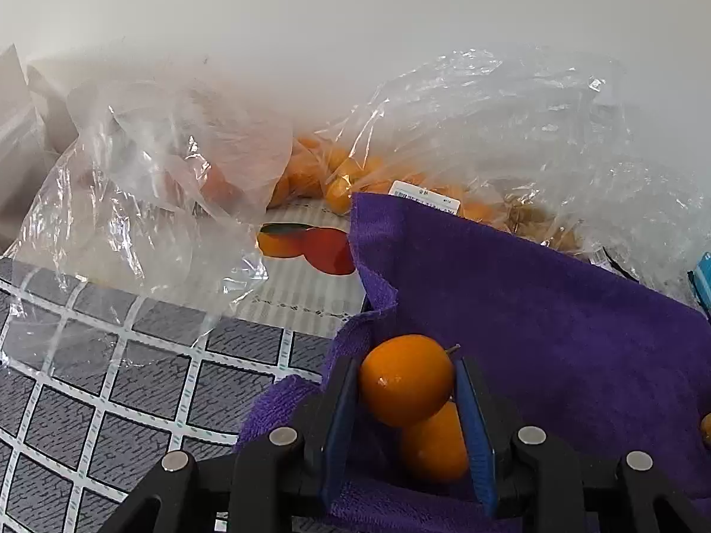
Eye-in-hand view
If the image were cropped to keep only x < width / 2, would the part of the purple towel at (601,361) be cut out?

yes

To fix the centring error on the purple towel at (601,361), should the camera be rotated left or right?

right

